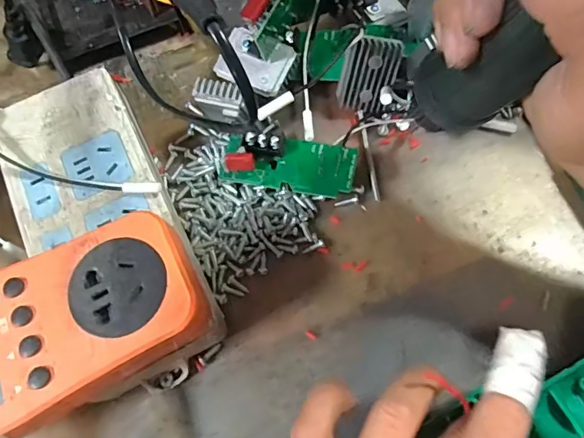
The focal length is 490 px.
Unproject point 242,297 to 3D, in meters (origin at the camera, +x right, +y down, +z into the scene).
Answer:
(-0.028, 0.043, 0.274)

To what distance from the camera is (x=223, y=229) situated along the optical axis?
28.1cm

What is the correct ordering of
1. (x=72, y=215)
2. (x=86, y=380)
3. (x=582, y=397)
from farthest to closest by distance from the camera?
(x=72, y=215)
(x=582, y=397)
(x=86, y=380)

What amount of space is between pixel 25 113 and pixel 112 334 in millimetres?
160

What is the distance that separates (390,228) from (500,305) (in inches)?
2.90

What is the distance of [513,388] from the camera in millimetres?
180

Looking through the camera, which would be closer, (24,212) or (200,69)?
(24,212)

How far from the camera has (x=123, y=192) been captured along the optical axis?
0.260 m

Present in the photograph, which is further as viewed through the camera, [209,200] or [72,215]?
[209,200]

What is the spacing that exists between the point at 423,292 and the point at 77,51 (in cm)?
26.9

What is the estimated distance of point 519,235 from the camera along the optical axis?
0.927 feet

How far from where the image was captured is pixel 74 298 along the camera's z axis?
0.209 meters

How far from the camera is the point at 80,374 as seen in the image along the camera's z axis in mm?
198

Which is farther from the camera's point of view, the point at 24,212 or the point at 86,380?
the point at 24,212

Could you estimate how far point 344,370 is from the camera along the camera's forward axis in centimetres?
25.8

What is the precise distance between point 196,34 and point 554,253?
278 mm

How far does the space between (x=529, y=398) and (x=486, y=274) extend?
107 mm

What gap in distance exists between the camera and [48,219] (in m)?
0.262

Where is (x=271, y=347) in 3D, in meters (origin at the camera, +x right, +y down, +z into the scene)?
(-0.011, 0.068, 0.264)

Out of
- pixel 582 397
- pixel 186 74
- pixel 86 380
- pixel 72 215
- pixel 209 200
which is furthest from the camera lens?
pixel 186 74

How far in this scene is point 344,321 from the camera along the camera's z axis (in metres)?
0.267

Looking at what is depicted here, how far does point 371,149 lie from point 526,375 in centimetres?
16.2

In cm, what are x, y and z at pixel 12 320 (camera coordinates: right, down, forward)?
(-11.6, 4.2, 20.7)
